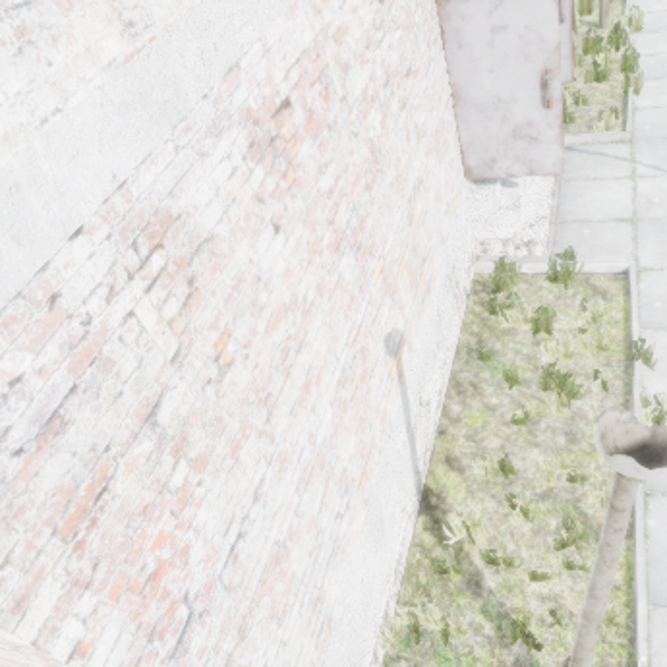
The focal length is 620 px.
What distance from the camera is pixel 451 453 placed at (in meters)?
6.24

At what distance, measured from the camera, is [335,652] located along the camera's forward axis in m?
4.24

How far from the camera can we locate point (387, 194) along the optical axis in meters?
4.89

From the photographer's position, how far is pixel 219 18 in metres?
2.81

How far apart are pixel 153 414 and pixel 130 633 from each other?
81 centimetres

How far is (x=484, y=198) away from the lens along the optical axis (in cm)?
754

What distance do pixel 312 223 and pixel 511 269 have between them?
15.0 ft

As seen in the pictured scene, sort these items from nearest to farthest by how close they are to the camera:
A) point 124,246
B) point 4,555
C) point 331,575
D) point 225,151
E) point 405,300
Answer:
1. point 4,555
2. point 124,246
3. point 225,151
4. point 331,575
5. point 405,300

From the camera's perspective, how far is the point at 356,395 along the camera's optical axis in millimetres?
4435

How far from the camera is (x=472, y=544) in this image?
5.53 metres

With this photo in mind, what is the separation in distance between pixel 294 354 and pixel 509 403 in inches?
141

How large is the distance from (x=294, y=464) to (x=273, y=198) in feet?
4.94

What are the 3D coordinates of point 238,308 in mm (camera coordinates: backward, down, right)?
(-3044, -127, -441)

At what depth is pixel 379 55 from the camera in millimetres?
4633

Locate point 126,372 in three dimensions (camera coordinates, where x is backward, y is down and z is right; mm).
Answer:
(-2395, 138, -751)

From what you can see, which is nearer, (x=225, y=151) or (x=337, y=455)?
(x=225, y=151)

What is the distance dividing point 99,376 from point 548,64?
566 centimetres

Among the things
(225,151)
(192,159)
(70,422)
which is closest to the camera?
(70,422)

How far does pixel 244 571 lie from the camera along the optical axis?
10.4 ft

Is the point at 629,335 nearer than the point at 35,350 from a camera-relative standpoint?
No

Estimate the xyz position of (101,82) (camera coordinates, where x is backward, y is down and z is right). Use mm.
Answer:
(-2220, -880, -796)

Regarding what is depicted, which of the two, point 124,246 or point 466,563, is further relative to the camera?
point 466,563

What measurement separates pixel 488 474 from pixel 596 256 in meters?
3.38
